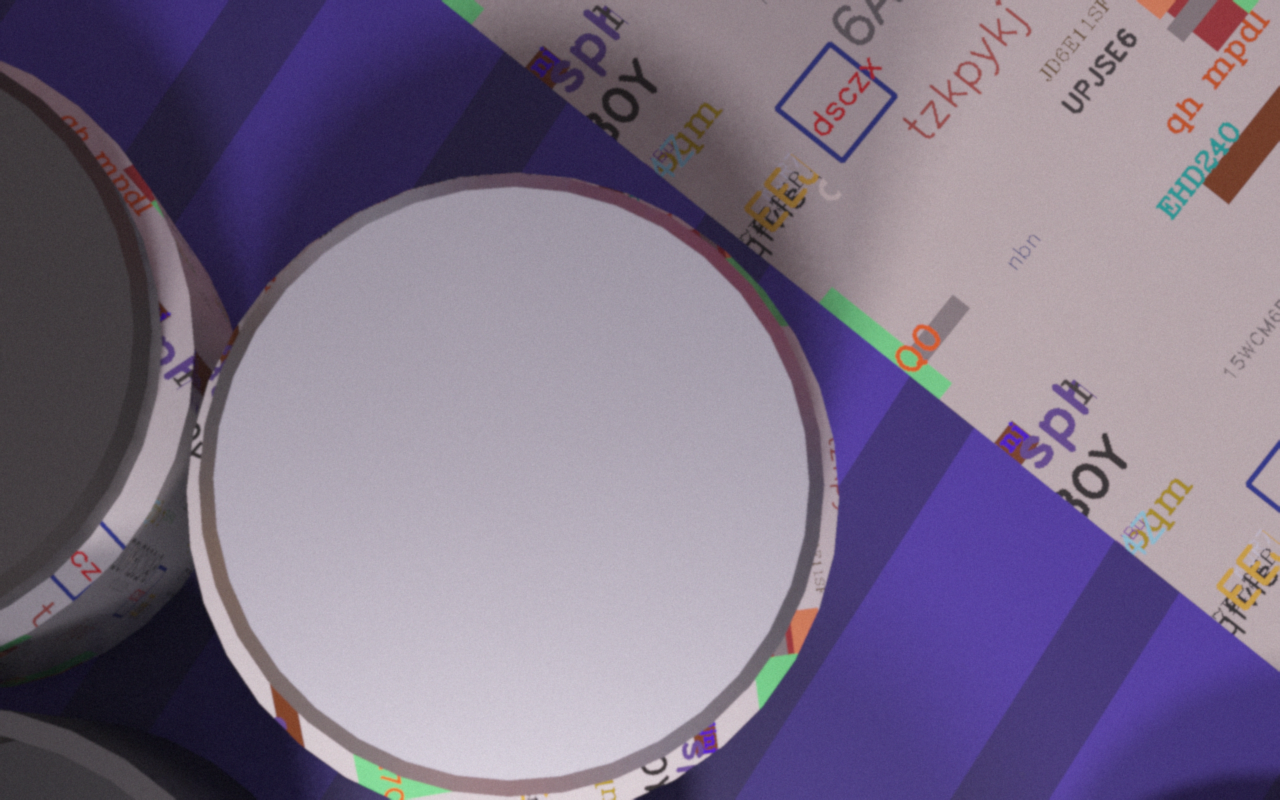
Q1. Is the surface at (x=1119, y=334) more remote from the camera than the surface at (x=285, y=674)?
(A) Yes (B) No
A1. (A)

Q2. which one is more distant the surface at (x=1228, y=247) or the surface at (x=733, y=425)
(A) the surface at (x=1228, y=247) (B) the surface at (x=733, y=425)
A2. (A)

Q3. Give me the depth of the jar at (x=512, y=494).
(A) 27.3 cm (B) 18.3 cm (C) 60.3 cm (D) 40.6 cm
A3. (D)

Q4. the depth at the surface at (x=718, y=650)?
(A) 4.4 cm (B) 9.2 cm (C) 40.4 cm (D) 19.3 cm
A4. (C)

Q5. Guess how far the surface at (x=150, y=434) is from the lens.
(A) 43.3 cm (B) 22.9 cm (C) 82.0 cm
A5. (A)

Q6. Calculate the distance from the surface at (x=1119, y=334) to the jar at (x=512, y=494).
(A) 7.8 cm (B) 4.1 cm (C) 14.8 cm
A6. (C)

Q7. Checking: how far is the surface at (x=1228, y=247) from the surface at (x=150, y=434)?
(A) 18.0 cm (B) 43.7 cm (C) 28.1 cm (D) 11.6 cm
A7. (A)

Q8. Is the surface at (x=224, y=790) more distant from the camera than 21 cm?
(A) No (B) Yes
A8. (B)

